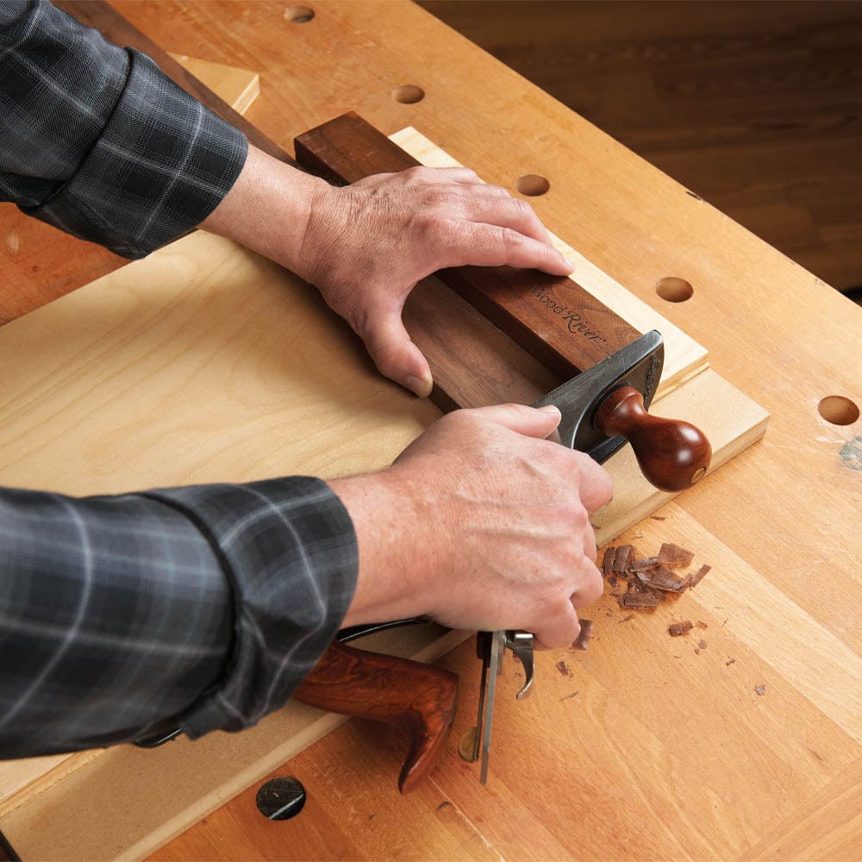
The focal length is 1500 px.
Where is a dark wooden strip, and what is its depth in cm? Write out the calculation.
Position in the image: (485, 289)
Opposite edges: (315, 128), (602, 359)
Apparent size = √((602 − 315)² + (359 − 128)²) = 368 px
Physical size ≈ 24.2 cm
Distance = focal length × physical size / apparent size = 1500 × 24.2 / 368 = 98.6 cm
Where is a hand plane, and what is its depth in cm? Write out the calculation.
Position in the image: (587, 431)
Opposite edges: (390, 721), (663, 352)
Apparent size = √((663 − 390)² + (721 − 352)²) = 459 px
Physical size ≈ 26.6 cm
Distance = focal length × physical size / apparent size = 1500 × 26.6 / 459 = 86.9 cm
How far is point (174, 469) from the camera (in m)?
0.92
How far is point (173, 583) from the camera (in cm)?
72.5
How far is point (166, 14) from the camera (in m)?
1.31
